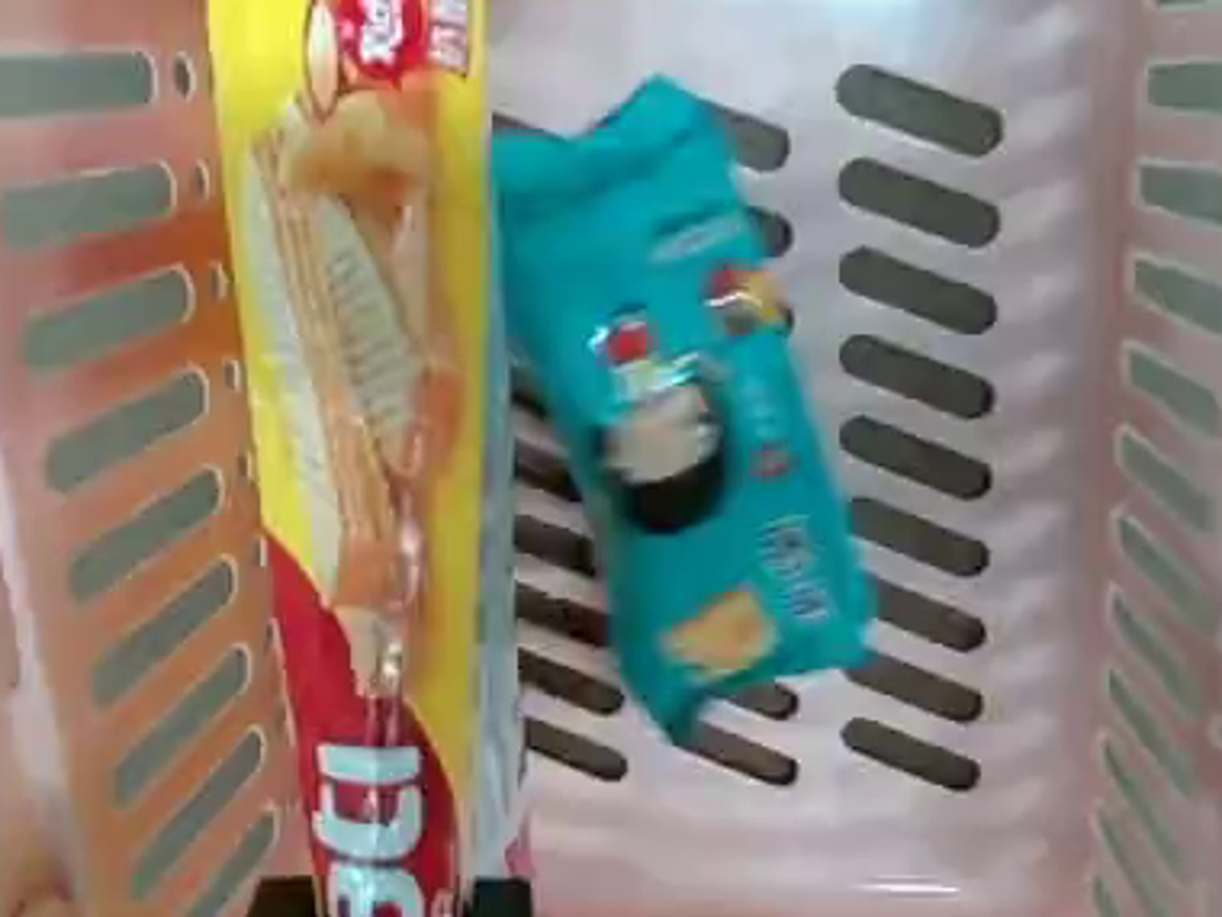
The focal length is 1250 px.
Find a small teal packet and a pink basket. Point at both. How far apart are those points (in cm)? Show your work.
Small teal packet: at (647, 320), depth ≈ 24.0 cm
Pink basket: at (1085, 24), depth ≈ 23.0 cm
Gap across the image ≈ 9.7 cm
Depth gap = 24.0 − 23.0 = 1.0 cm
Distance = √(gap across the image² + depth gap²) = √(9.7² + 1.0²) = 9.8 cm
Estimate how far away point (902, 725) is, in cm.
29.0
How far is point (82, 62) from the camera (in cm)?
17.6
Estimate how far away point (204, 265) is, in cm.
21.3
